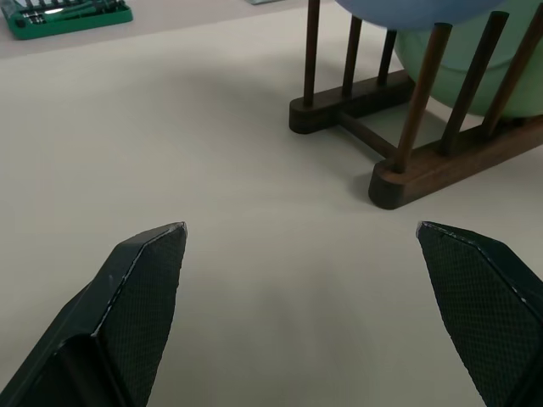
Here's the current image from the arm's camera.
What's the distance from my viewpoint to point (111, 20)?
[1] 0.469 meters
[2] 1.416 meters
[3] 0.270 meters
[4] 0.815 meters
[1]
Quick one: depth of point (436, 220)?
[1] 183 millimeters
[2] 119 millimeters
[1]
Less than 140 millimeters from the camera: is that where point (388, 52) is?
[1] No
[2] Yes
[1]
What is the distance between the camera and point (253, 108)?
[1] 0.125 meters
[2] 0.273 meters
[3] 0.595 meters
[2]
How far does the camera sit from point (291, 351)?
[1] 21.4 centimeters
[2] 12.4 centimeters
[2]
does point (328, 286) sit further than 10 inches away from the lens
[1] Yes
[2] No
[2]
